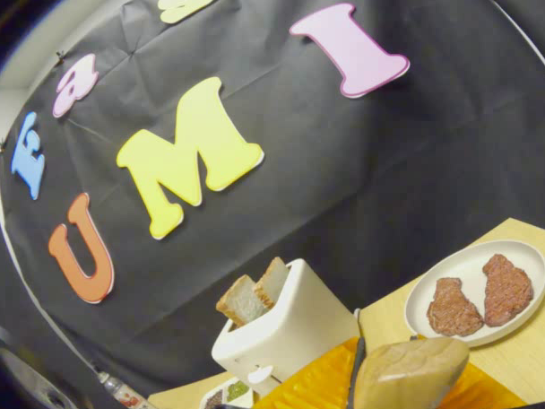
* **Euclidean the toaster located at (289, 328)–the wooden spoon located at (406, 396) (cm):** 22
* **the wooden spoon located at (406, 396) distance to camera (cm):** 6
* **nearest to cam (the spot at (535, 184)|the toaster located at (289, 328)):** toaster located at (289, 328)
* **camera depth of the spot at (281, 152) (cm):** 61
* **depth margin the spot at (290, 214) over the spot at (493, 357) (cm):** 42
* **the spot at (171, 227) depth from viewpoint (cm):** 68
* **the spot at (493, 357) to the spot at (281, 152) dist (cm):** 55
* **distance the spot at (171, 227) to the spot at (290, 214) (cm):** 30
